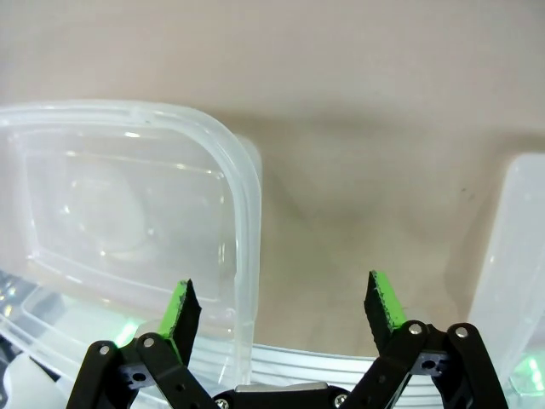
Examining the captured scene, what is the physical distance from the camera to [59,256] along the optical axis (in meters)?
0.279

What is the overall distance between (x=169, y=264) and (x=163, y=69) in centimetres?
15.5

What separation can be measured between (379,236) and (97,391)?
0.187m

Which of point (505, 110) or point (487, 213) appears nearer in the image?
point (505, 110)

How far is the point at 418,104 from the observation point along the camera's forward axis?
17.2cm

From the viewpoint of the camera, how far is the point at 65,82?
21.3 centimetres

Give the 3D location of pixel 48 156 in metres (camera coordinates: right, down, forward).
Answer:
(-0.216, -0.053, 0.241)

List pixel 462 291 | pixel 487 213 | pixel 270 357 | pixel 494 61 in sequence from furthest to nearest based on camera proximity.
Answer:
1. pixel 270 357
2. pixel 462 291
3. pixel 487 213
4. pixel 494 61

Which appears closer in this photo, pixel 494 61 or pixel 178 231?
pixel 494 61

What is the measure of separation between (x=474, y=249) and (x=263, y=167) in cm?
16.5

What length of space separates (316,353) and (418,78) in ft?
0.749

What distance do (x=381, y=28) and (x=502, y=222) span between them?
6.28 inches

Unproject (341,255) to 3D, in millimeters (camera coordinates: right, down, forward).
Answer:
(49, 31, 214)

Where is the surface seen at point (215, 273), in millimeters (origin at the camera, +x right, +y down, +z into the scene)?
(-45, 50, 240)

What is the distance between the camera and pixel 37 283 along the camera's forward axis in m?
0.309

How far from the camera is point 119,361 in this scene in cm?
9.3

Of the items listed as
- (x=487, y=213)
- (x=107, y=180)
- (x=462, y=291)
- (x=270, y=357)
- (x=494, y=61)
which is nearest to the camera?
(x=494, y=61)

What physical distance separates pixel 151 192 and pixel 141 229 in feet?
0.118

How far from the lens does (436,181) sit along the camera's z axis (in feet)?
0.606

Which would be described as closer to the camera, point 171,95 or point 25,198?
point 171,95

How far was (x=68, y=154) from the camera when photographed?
0.235 m

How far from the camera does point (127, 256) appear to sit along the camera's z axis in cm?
25.4

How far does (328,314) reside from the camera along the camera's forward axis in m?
0.232
